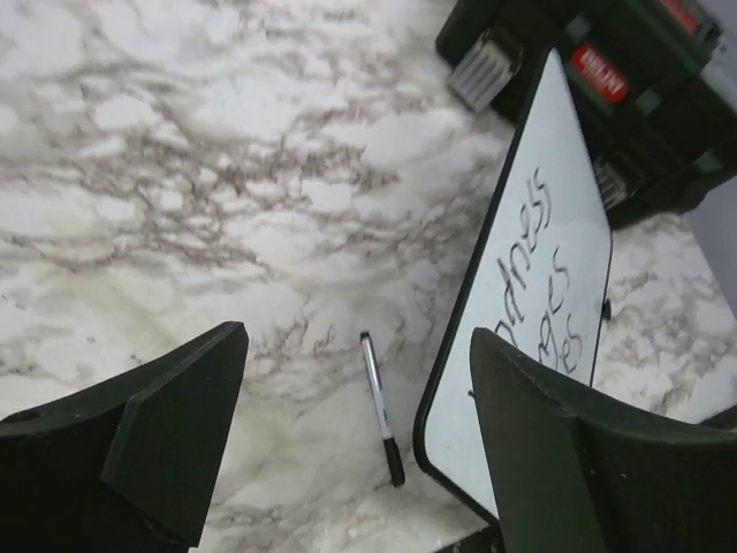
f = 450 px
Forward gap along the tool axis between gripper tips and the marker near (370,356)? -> 14.0 cm.
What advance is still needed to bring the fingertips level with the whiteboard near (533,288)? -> 15.6 cm.
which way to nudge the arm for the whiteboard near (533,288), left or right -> Right.
